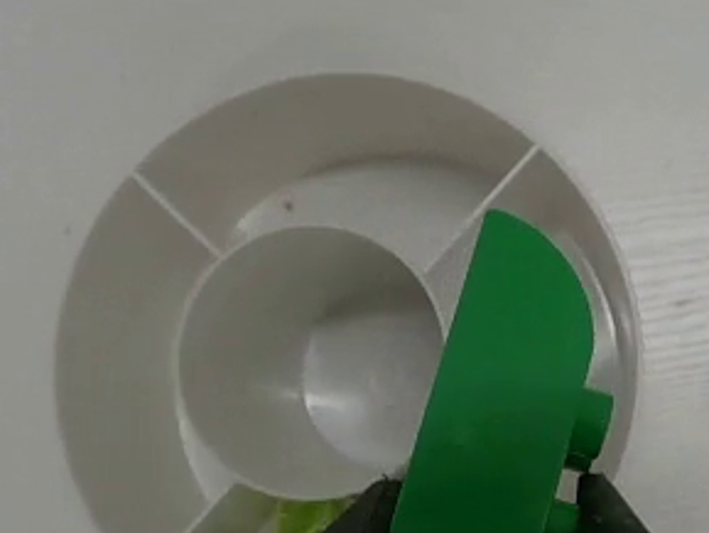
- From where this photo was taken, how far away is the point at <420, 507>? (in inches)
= 4.7
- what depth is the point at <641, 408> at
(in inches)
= 12.2
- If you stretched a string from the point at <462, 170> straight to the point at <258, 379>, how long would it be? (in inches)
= 3.7
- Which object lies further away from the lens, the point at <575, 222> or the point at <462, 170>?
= point at <462, 170>
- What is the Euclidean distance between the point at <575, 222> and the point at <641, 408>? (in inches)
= 3.9
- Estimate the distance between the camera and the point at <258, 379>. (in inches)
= 10.5
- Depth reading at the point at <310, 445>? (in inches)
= 10.9
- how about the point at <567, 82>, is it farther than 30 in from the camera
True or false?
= False
